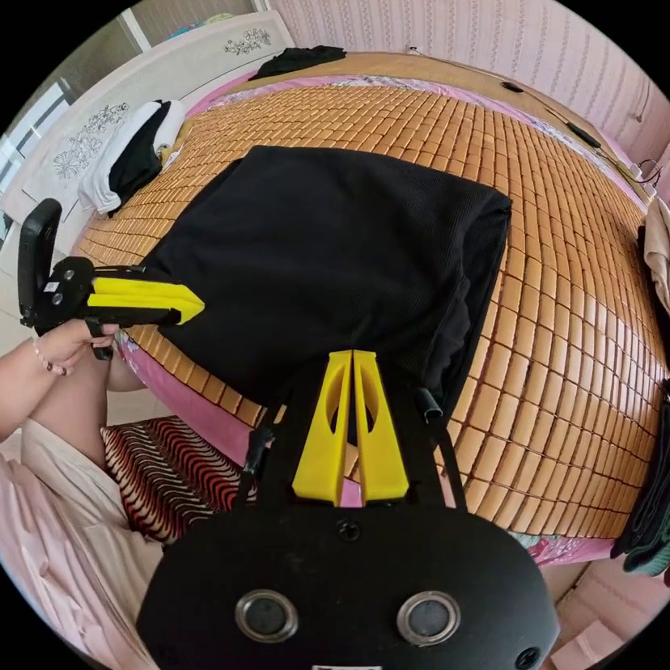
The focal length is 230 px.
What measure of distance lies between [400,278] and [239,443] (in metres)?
0.211

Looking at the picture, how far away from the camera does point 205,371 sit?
21.6 centimetres

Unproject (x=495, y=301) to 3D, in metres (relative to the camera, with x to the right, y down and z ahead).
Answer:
(0.156, -0.036, 0.188)

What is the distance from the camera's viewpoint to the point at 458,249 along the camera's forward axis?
0.558 feet

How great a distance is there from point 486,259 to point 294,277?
0.618ft

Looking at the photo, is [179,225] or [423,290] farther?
[179,225]

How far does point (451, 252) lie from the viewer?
169 millimetres

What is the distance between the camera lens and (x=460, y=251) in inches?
6.76

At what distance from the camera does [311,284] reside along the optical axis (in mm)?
203

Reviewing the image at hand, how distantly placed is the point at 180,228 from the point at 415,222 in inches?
11.56

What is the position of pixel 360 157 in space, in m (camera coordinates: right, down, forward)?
(0.028, -0.225, 0.239)

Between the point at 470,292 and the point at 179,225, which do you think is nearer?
the point at 470,292

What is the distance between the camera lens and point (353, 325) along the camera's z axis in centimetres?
18.2

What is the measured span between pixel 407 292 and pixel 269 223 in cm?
17.3

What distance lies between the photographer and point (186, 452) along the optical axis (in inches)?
12.39

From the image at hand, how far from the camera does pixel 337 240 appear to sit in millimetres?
211

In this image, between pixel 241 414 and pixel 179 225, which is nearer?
pixel 241 414

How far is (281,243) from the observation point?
0.743 ft

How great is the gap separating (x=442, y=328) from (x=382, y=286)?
61 millimetres

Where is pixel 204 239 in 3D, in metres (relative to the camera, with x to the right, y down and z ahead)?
(-0.164, -0.120, 0.248)

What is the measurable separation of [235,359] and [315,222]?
0.158m
